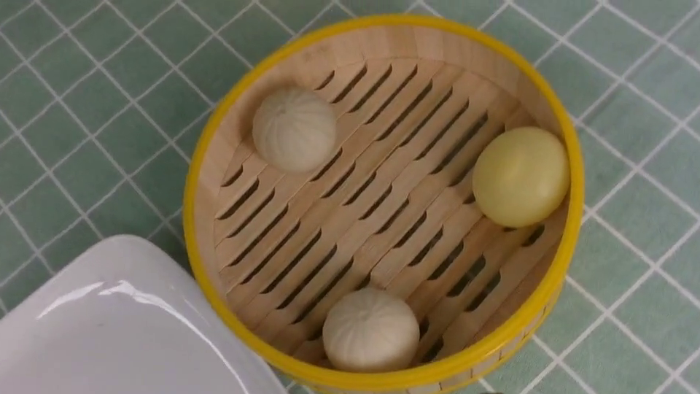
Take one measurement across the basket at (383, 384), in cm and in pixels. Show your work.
Physical size ≈ 22.4 cm
Opposite edges: (249, 345), (530, 64)
Apparent size = √((530 − 249)² + (345 − 64)²) = 397 px
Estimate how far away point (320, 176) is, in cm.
42.6
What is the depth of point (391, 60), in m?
0.431
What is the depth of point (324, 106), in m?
0.412
